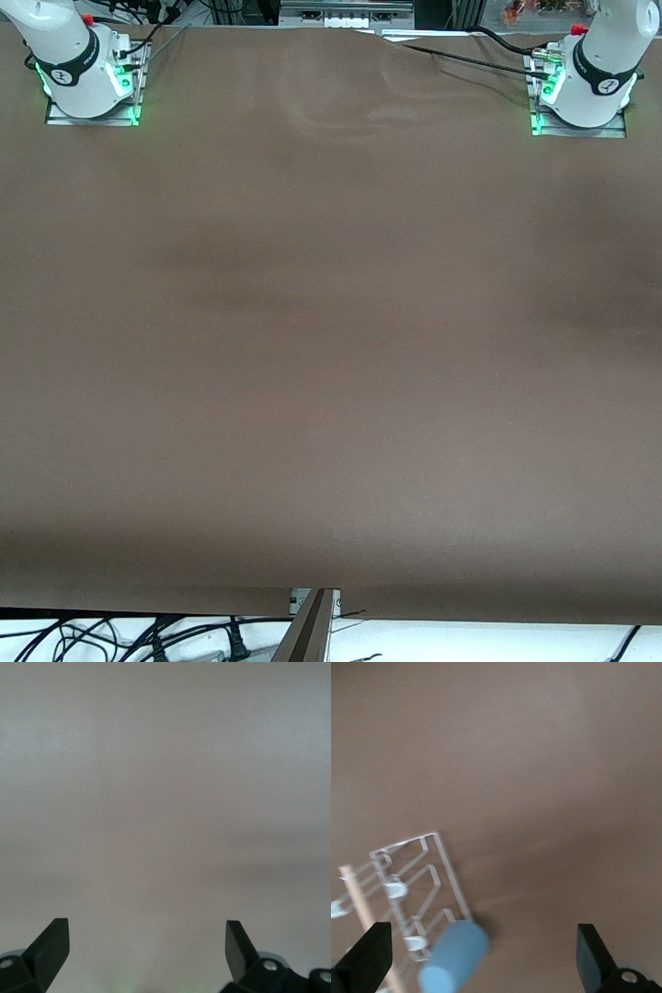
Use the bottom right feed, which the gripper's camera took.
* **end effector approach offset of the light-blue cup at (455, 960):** 28.2 cm
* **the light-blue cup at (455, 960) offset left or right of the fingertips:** 6.5 cm left
